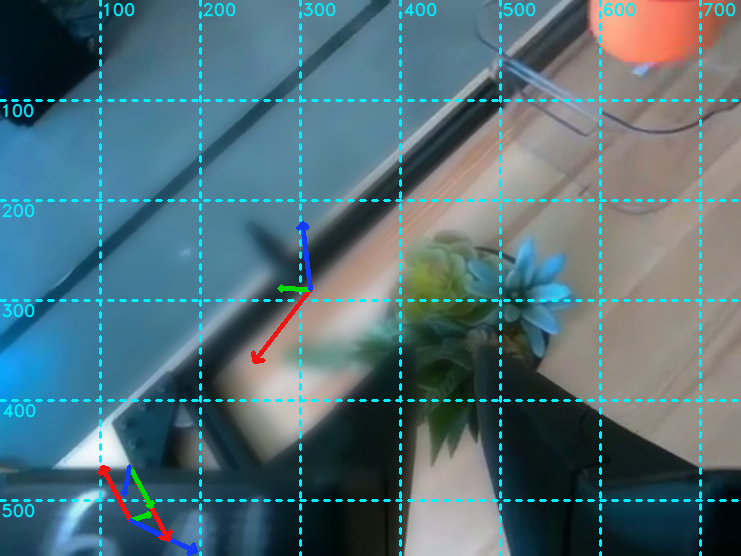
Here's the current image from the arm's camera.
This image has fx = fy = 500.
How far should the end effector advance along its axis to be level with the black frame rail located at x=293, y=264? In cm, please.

approximately 28.0 centimeters

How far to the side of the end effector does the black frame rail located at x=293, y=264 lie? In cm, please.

left by 9.9 centimeters

